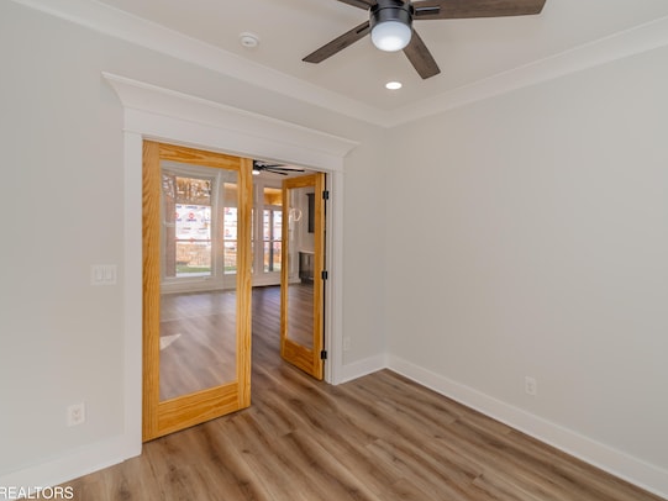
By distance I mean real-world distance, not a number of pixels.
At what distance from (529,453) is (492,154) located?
233 centimetres

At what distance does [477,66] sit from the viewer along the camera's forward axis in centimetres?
254

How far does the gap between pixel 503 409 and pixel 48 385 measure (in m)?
3.20

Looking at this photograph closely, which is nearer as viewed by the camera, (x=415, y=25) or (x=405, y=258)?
(x=415, y=25)

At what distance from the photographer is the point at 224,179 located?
2.82 meters

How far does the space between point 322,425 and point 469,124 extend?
9.44 ft

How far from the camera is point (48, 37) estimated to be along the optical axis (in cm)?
204

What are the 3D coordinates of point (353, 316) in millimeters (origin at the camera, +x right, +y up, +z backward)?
(221, -704, -3561)

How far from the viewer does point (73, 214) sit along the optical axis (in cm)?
213

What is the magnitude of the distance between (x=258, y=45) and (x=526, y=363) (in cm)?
314

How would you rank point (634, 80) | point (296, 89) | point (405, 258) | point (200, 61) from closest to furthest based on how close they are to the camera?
point (634, 80), point (200, 61), point (296, 89), point (405, 258)

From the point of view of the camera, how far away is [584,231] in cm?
225

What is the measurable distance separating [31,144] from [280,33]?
5.30 ft

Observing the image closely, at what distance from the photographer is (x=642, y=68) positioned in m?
1.99

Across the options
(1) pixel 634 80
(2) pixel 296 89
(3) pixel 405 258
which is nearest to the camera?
(1) pixel 634 80

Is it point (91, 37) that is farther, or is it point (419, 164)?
point (419, 164)

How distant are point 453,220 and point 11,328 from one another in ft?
10.5

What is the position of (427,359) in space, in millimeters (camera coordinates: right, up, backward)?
(968, -1118, -3363)

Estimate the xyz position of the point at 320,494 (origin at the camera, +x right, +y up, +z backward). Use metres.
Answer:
(-0.07, -1.45, -2.00)

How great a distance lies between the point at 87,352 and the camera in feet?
7.19

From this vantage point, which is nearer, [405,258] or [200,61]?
[200,61]

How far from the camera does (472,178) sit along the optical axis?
294 centimetres

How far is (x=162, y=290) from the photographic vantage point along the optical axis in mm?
2557
